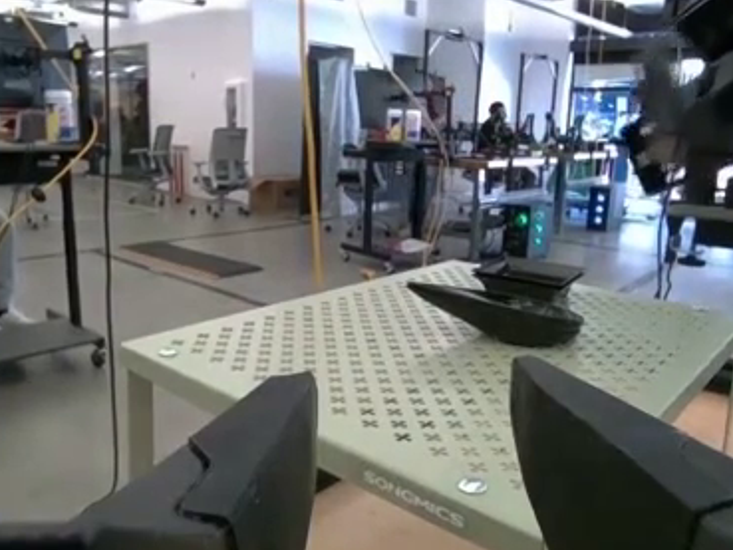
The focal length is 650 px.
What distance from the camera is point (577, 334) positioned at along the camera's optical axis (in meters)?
0.358

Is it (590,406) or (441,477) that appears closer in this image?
(590,406)

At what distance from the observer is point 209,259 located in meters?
4.292

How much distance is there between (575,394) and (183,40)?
19.332 feet

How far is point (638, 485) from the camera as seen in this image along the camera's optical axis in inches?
2.66

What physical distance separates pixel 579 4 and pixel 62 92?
390.1 cm

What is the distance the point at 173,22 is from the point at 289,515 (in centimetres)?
595.7

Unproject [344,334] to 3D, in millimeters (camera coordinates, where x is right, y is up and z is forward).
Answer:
(-12, -32, 349)

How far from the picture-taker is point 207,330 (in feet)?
1.131

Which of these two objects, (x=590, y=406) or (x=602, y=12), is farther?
(x=602, y=12)

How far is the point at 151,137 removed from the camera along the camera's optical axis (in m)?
5.599

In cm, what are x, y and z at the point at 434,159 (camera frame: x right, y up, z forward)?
(41.5, 71.4, 400.1)

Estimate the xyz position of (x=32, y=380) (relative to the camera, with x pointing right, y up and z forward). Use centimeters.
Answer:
(-135.4, -42.7, 256.3)

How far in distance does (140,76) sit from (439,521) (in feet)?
19.633

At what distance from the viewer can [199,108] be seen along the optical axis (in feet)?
17.999

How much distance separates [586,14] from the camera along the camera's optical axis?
4.792 m

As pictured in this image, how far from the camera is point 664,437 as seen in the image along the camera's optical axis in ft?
0.246

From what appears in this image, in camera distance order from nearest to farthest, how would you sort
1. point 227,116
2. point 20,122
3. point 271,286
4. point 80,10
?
point 20,122 → point 271,286 → point 80,10 → point 227,116

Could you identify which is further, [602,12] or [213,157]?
[213,157]

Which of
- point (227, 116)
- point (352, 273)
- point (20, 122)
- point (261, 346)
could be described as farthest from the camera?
point (227, 116)

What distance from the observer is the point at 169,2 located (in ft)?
17.539

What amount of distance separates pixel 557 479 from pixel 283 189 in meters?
5.662

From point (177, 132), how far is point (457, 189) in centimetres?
259.4
